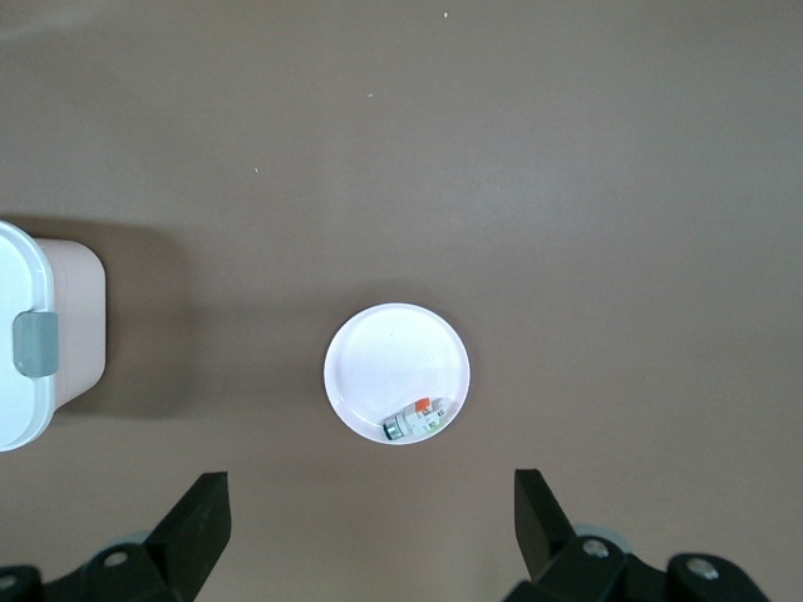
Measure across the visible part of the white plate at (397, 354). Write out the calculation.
Actual size ≈ 18.6 cm
Edges: (324, 374), (469, 374)
Size in the image = 469 - 324 = 145 px
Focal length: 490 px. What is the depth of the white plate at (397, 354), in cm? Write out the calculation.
Depth = focal length * actual size / size in the image = 490 * 18.6 / 145 = 62.9 cm
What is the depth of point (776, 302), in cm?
61.4
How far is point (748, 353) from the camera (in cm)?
62.2
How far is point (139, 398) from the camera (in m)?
0.644
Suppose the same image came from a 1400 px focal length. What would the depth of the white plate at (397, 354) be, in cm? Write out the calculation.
Depth = focal length * actual size / size in the image = 1400 * 18.6 / 145 = 179.6 cm
